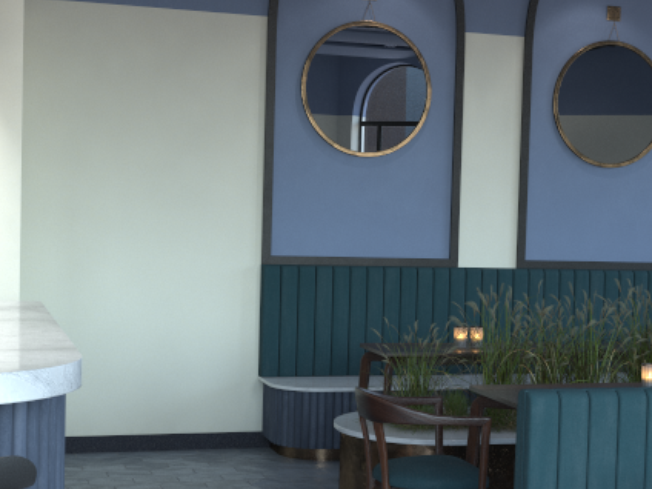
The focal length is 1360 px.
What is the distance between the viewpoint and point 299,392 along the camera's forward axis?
8.15m

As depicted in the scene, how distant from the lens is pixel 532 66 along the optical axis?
8984 mm

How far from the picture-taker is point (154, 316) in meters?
8.42

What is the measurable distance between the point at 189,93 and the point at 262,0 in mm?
729

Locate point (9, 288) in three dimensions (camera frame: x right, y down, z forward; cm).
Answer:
(-149, 21, 663)

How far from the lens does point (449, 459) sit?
18.8 ft

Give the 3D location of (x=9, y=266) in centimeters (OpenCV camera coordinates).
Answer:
(-149, 11, 663)

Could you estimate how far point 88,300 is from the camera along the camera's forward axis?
8313 mm

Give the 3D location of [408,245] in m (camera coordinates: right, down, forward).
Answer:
(0.53, 0.01, 8.81)

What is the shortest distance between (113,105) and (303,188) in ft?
4.13

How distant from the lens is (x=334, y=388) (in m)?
8.10

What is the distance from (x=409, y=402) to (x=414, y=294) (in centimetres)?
287

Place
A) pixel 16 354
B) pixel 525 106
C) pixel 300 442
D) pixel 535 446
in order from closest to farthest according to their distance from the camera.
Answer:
pixel 16 354, pixel 535 446, pixel 300 442, pixel 525 106

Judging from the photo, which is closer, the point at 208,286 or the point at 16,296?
the point at 16,296

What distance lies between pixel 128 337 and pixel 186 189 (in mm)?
961

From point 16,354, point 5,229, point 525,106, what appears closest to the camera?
point 16,354

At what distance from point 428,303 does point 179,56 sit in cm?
220

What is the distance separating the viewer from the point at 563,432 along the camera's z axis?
14.7 feet

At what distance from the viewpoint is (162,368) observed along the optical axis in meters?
8.44

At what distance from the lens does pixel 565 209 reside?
9083 mm

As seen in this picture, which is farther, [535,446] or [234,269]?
[234,269]

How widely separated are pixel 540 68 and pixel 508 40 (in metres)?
0.29

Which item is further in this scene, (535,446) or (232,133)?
(232,133)
